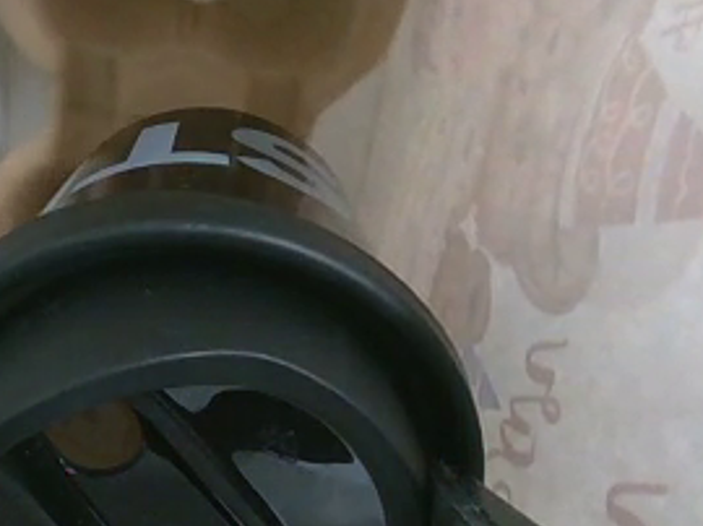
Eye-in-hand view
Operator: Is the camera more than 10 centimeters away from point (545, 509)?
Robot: yes
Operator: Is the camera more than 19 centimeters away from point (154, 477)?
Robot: no
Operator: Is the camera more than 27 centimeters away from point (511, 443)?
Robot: no
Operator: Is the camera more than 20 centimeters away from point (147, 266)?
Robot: no
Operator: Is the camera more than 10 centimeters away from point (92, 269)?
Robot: yes
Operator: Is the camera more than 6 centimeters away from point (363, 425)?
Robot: yes
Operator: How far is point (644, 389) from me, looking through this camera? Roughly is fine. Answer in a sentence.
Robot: In camera coordinates, point (644, 389) has a depth of 17 centimeters.
